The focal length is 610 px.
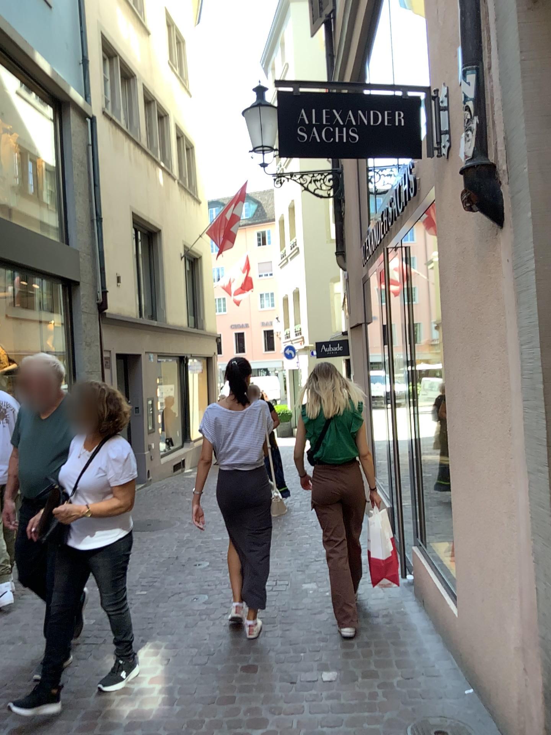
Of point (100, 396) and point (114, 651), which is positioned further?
point (114, 651)

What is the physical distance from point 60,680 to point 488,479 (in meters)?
2.36

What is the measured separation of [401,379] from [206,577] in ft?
7.34

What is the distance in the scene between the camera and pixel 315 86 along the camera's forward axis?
2686mm

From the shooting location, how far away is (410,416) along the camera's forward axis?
4492 mm

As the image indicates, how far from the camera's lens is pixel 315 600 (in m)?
4.18

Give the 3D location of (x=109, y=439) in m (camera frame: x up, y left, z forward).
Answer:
(-0.37, 0.83, 3.02)

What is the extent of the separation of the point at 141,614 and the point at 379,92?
3550 millimetres

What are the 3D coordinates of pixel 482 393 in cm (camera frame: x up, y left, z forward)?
(-12, -85, 254)

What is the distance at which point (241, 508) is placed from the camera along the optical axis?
12.3ft

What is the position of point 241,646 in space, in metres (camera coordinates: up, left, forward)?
(-1.60, 0.20, 3.48)

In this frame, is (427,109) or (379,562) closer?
(427,109)

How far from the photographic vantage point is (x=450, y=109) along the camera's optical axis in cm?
226

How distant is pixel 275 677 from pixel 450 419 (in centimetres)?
157

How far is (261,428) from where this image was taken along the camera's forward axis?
12.3 ft

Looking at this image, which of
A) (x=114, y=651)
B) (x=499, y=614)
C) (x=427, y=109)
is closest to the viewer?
(x=499, y=614)

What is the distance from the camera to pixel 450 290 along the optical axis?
2.91 meters

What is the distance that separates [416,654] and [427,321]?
2149mm

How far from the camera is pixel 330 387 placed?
12.3ft

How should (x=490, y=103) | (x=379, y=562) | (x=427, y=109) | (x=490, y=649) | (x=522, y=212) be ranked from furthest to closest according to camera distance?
(x=379, y=562)
(x=427, y=109)
(x=490, y=649)
(x=490, y=103)
(x=522, y=212)

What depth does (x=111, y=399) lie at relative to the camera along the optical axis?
3031mm

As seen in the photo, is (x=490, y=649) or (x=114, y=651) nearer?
(x=490, y=649)

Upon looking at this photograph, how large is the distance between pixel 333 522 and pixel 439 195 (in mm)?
1957
